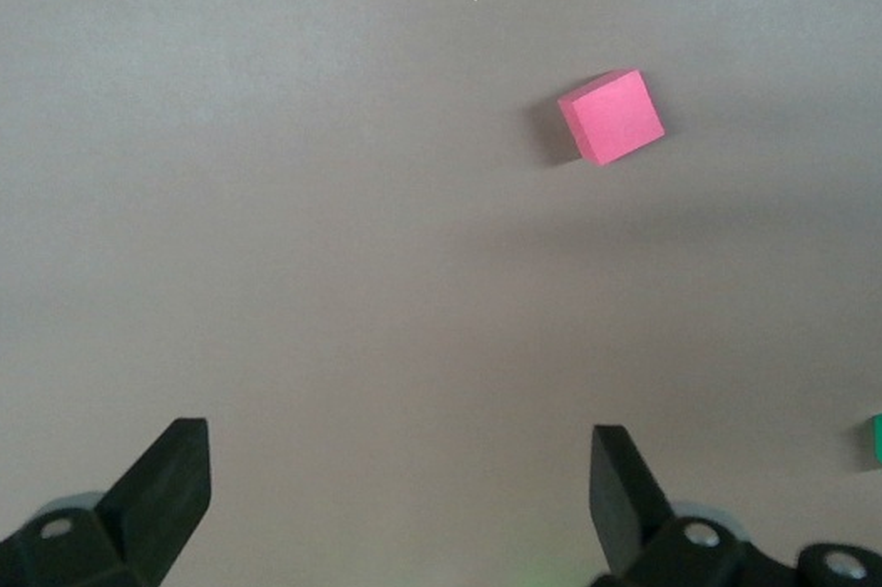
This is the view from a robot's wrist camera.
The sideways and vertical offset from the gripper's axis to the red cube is 14.9 centimetres to the right and 11.1 centimetres up.
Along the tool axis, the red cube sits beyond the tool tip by 37.4 centimetres.
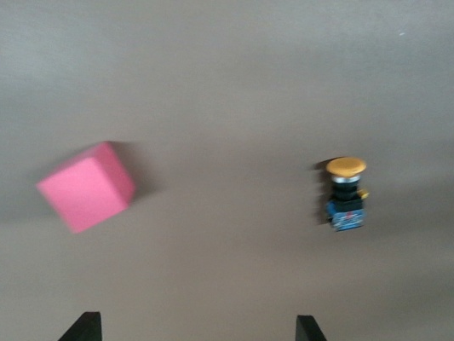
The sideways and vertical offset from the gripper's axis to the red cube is 11.3 centimetres to the left and 6.9 centimetres up.
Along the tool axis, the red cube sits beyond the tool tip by 14.7 centimetres.
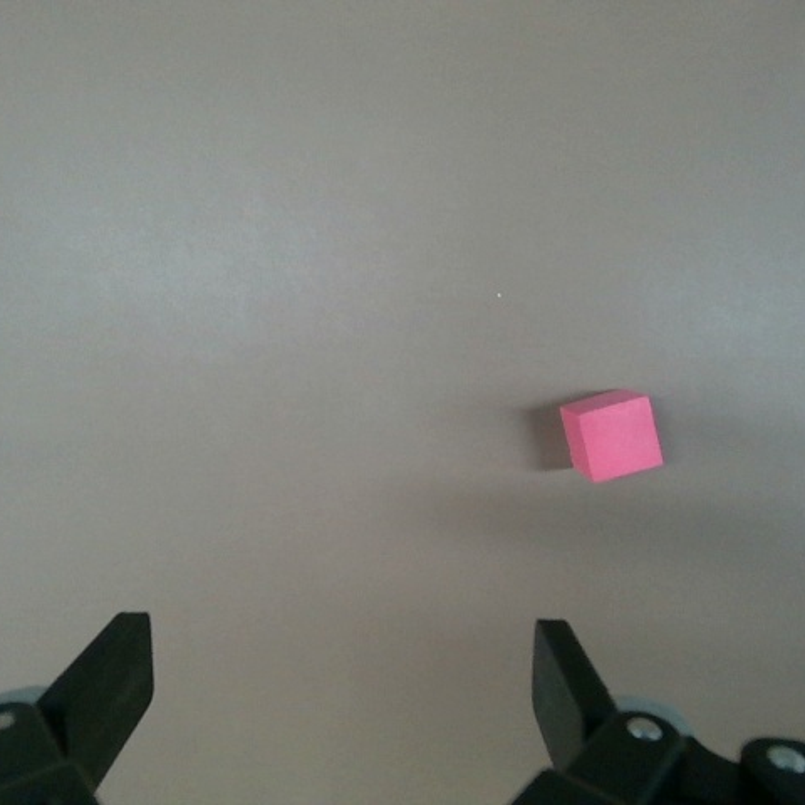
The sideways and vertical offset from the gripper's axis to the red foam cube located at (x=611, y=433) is 19.4 centimetres to the right and 1.1 centimetres up.
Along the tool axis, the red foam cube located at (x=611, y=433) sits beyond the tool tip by 36.7 centimetres.
